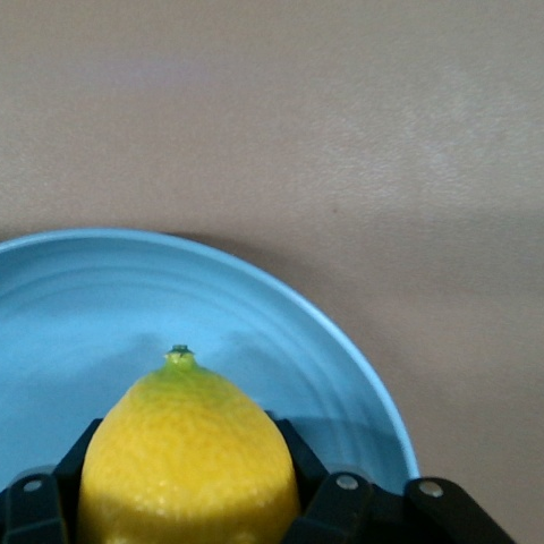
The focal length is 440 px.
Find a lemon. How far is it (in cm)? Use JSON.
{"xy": [188, 465], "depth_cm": 10.3}
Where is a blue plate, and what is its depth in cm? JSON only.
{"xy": [17, 345], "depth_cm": 15.3}
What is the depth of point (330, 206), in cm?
15.2
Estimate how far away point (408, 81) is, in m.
0.145
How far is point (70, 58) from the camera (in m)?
0.148
